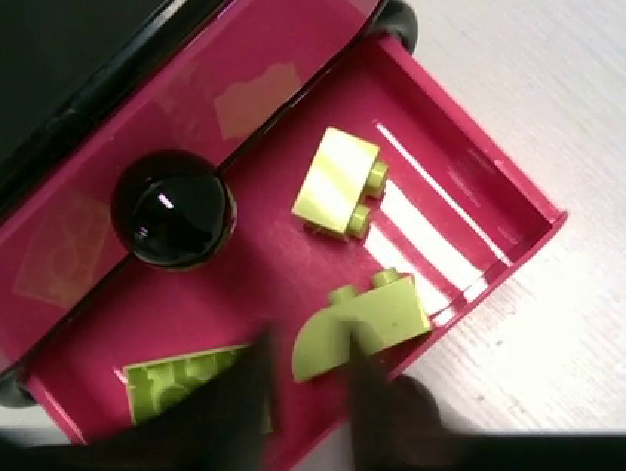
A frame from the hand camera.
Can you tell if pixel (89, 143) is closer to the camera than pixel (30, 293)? yep
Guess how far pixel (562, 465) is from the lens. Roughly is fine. about 32 mm
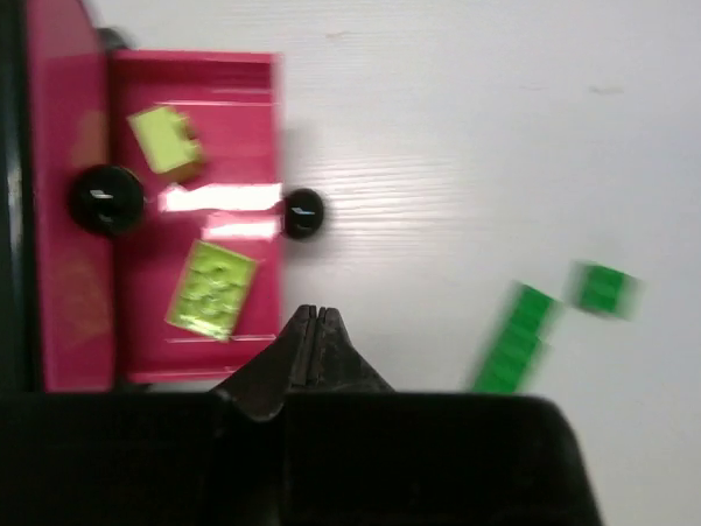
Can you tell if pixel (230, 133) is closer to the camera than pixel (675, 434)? yep
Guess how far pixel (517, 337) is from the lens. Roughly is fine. about 328 mm
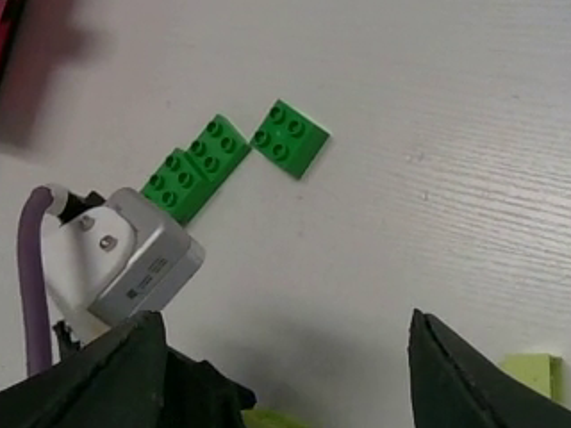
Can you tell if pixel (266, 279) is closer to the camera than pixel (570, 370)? nope
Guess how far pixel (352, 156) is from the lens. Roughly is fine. about 399 mm
